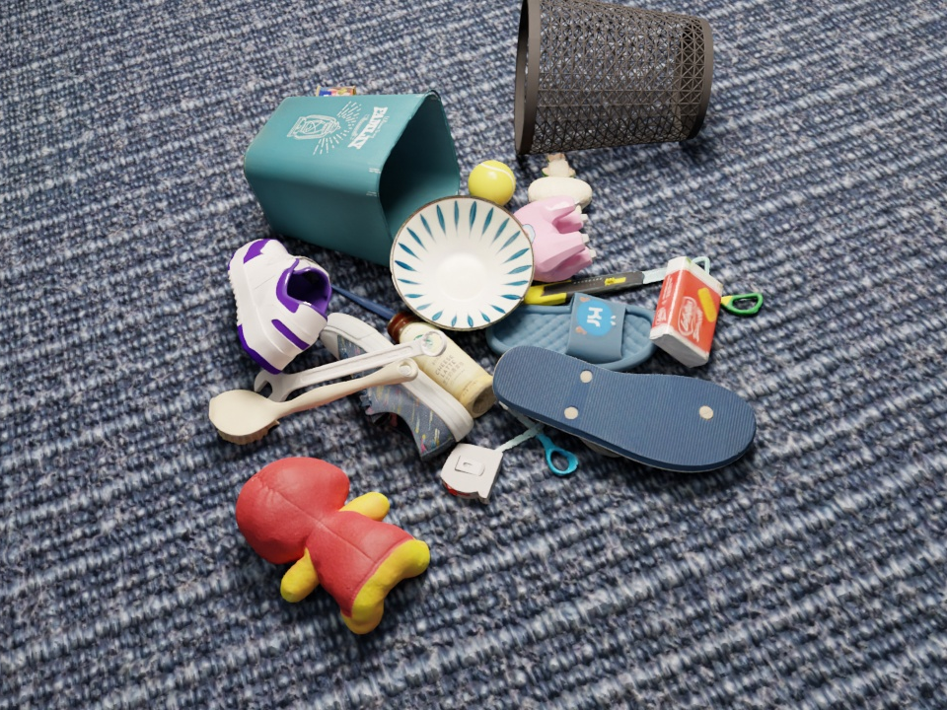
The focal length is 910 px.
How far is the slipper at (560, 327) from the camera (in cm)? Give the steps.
Edges: (488, 327), (654, 350)
Actual size across the view ≈ 20.3 cm
Apparent size = √((654 - 488)² + (350 - 327)²) = 168 px
Depth = focal length × actual size / apparent size = 910 × 20.3 / 168 = 110.0 cm
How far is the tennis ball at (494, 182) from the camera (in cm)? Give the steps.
Edges: (469, 173), (515, 188)
Actual size across the view ≈ 6.6 cm
Apparent size = √((515 - 469)² + (188 - 173)²) = 48 px
Depth = focal length × actual size / apparent size = 910 × 6.6 / 48 = 125.1 cm
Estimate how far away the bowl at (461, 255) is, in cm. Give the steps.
Edges: (389, 263), (533, 263)
Actual size across the view ≈ 18.1 cm
Apparent size = 533 - 389 = 144 px
Depth = focal length × actual size / apparent size = 910 × 18.1 / 144 = 114.4 cm
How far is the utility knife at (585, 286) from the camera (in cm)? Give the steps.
Edges: (524, 298), (663, 277)
Actual size across the view ≈ 18.1 cm
Apparent size = √((663 - 524)² + (298 - 277)²) = 141 px
Depth = focal length × actual size / apparent size = 910 × 18.1 / 141 = 116.8 cm
